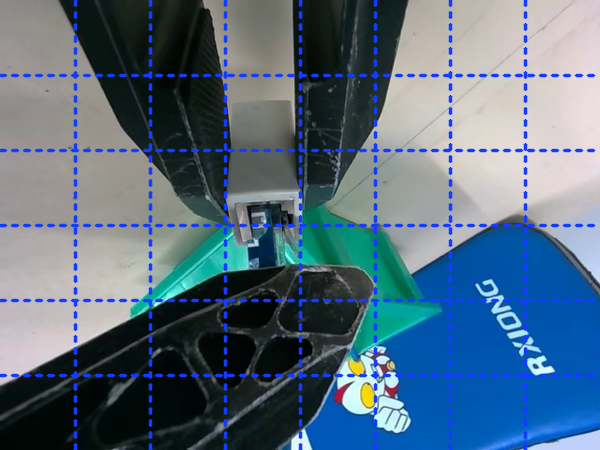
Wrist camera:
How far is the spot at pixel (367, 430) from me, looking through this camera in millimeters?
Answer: Approximately 396 millimeters.
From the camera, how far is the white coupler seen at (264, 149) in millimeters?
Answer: 88 millimeters or so.
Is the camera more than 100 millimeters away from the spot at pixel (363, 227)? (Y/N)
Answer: Y
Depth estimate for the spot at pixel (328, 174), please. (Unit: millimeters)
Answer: It's 74 millimeters away.
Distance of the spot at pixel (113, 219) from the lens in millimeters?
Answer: I'd estimate 182 millimeters.
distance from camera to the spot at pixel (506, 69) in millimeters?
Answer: Close to 184 millimeters.
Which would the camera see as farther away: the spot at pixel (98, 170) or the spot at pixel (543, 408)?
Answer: It would be the spot at pixel (543, 408).
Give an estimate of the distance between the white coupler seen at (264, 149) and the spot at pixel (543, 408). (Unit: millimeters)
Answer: Close to 349 millimeters.
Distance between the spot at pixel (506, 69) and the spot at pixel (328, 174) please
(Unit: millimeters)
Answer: Around 163 millimeters, point to point.
